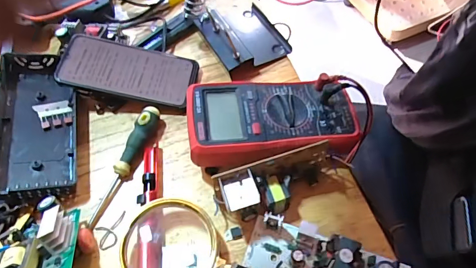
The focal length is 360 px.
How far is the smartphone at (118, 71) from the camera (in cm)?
45.2
